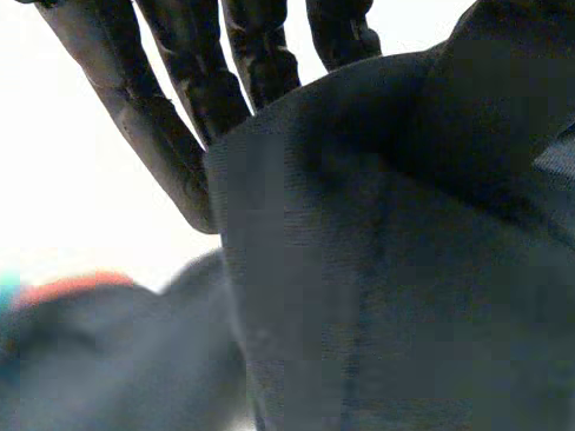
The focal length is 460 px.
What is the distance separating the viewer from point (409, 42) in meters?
0.67

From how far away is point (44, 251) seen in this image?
0.67m

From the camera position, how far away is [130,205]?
64.1cm

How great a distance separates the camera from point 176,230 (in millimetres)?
510

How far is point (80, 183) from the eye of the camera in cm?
69.5

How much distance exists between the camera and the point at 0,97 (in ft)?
2.05

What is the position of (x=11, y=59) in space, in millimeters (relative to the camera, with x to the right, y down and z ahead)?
(-349, -198, 619)

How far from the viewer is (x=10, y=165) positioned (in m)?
0.65

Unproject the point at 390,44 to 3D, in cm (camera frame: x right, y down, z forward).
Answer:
(15.8, -26.1, 70.2)

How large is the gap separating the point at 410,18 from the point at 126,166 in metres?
0.50

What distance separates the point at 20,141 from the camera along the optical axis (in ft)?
2.12

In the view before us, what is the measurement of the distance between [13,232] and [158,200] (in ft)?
0.75

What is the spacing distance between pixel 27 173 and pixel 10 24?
0.620 feet

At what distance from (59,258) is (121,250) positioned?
125 mm
